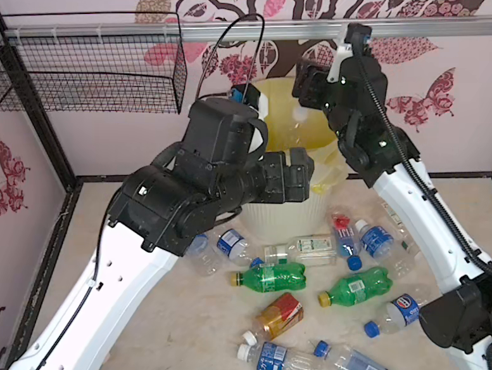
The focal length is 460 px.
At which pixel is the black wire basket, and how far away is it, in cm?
(85, 64), 96.2 cm
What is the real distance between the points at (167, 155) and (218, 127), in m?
0.074
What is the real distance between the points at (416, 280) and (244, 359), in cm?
42.9
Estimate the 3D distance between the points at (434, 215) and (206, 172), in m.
0.317
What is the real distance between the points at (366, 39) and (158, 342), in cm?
68.7
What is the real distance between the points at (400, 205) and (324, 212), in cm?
48.3
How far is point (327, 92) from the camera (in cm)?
72.0
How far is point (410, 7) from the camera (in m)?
0.944
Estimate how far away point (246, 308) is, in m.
0.990
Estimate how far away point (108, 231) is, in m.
0.432
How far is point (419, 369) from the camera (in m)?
0.907
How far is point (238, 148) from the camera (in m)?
0.468
